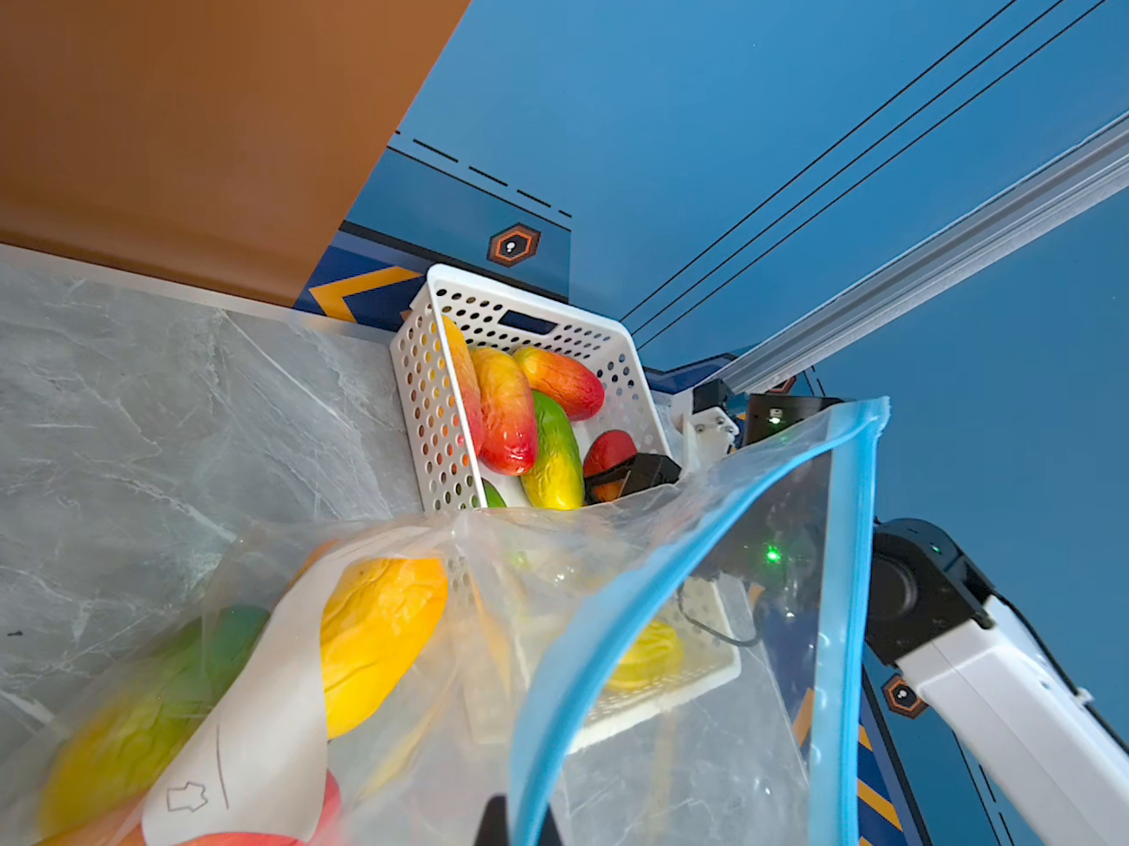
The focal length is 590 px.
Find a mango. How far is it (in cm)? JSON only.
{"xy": [559, 375], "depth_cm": 56.6}
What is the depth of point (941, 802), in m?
0.644
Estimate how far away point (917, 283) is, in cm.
65.5
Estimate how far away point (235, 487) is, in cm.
37.6
